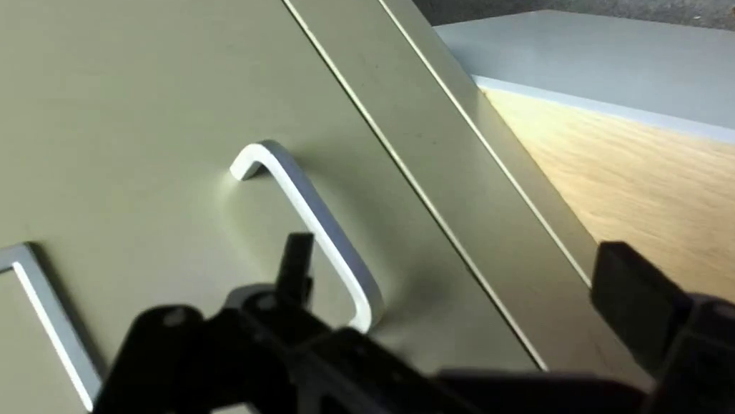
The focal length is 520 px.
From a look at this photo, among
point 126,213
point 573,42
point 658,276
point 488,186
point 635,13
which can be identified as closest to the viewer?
point 658,276

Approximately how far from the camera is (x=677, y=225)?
1.111 ft

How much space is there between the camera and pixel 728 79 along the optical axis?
1.575 ft

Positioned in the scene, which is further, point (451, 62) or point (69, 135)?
point (451, 62)

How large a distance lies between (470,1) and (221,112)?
1.248 meters

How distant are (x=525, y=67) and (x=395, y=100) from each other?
18.1 cm

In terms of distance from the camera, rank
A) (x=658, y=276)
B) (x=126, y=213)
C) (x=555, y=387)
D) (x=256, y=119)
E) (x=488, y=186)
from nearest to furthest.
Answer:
(x=555, y=387) < (x=658, y=276) < (x=126, y=213) < (x=256, y=119) < (x=488, y=186)

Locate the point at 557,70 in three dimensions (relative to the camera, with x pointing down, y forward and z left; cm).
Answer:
(-11.8, 46.3, -16.4)

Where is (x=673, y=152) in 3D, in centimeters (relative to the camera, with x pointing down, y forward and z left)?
(-3.3, 32.6, -18.4)

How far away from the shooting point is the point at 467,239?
30.8 cm

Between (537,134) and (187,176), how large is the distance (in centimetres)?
25.5

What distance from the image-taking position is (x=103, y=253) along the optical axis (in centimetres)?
19.1

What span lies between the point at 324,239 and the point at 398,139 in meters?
0.126

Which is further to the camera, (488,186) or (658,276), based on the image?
(488,186)

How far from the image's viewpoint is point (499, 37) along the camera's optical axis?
2.136ft

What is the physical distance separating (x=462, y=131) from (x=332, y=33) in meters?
0.107

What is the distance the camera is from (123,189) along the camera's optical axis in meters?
0.207

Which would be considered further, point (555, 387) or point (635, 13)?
point (635, 13)

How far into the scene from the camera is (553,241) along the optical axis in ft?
1.157

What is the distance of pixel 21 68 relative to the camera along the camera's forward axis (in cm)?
20.8

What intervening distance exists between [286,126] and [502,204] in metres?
0.152

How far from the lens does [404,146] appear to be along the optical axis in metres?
0.319

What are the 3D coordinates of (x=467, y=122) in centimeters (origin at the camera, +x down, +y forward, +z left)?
(-5.8, 36.6, -6.9)
